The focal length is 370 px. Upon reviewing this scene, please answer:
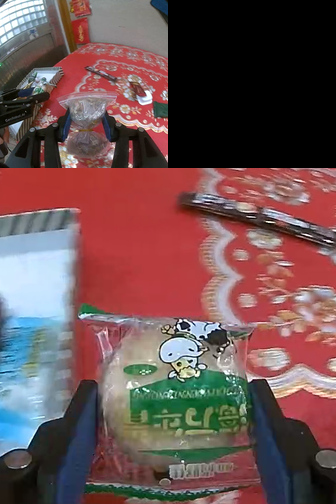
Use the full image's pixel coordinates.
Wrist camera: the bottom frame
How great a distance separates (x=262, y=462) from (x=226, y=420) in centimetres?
1.7

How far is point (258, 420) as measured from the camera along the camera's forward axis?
4.14 inches

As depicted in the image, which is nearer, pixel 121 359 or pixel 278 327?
pixel 121 359

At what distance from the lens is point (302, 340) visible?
0.236m

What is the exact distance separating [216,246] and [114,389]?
0.648 ft

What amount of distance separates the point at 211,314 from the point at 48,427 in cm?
16.6

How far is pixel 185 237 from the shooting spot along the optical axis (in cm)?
28.7

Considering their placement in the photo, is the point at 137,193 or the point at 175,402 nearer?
the point at 175,402

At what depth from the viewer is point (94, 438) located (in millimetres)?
108

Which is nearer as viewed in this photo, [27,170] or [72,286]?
[72,286]

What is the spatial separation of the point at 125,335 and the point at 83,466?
46 mm

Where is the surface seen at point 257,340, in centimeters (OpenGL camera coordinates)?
(5.8, -0.4, -23.5)

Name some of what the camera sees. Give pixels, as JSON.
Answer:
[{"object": "green-and-clear wrapped round pastry", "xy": [175, 400]}]

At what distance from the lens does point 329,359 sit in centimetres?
22.8

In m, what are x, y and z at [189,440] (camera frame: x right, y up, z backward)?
(0.006, -0.032, -0.107)

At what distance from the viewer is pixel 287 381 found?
0.219m

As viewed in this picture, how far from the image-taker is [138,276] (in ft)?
0.860

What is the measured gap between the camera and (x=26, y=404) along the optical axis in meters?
0.177
